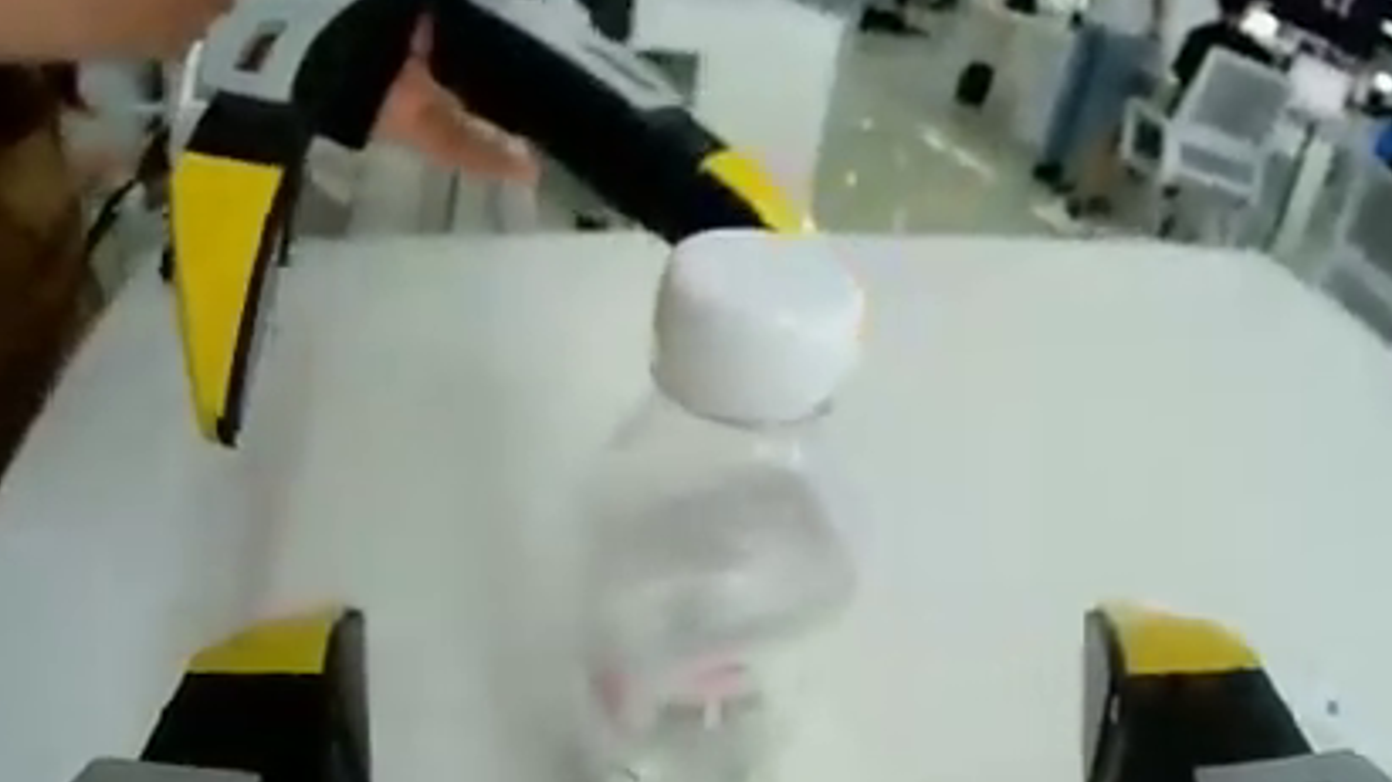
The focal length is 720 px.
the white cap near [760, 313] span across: 1.2 in.
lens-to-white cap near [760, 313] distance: 4.1 in.
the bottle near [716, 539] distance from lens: 4.7 in.
